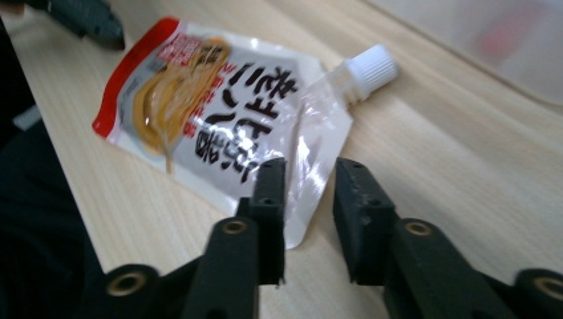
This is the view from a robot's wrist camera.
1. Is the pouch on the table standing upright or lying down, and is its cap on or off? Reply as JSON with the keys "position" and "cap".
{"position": "lying down", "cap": "on"}
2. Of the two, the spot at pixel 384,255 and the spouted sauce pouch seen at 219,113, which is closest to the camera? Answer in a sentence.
The spot at pixel 384,255 is the nearer one.
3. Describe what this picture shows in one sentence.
A printed pouch with Japanese writing and a capped spout lies on a light wood-look table, with the dark jaws of a gripper in front of it.
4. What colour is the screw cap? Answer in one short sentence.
The cap is white.
